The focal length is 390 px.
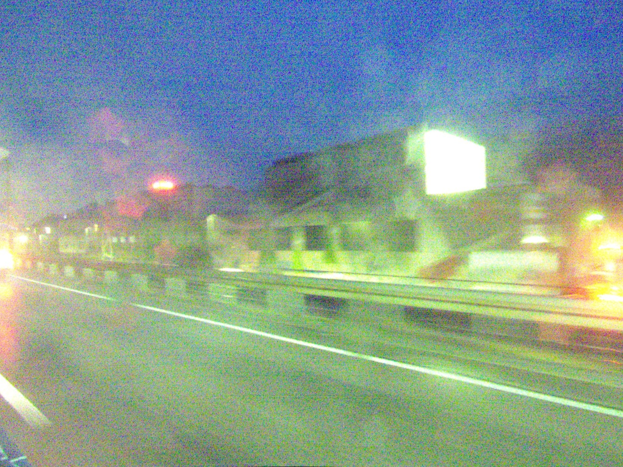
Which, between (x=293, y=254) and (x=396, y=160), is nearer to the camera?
(x=396, y=160)

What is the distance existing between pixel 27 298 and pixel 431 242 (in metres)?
26.9

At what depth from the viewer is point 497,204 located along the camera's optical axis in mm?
27366

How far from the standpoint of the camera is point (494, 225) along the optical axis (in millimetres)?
27580

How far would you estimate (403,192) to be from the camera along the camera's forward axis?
32449 mm

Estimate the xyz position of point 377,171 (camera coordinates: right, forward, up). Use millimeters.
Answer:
(5744, 34159, 5308)

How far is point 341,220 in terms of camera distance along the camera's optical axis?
3733cm

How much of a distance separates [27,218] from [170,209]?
23.6 metres

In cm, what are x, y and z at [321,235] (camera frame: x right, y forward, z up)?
(98, 3914, -19)

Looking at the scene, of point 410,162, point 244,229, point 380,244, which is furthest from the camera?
point 244,229

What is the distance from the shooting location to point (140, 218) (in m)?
71.7

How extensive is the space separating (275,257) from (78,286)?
3166 centimetres

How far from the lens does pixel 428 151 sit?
30.9m

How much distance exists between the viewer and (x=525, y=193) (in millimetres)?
26766

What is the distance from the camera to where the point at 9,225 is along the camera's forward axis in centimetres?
3911

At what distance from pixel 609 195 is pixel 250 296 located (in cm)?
2249

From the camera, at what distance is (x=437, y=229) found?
30487mm

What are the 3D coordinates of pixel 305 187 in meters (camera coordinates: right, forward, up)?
(-0.64, 40.47, 4.68)

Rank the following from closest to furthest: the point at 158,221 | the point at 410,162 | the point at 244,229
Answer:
the point at 410,162 < the point at 244,229 < the point at 158,221

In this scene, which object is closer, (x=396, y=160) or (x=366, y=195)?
(x=396, y=160)

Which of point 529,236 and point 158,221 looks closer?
point 529,236

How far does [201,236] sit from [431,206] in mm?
35890

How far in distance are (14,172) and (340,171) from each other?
3434 centimetres
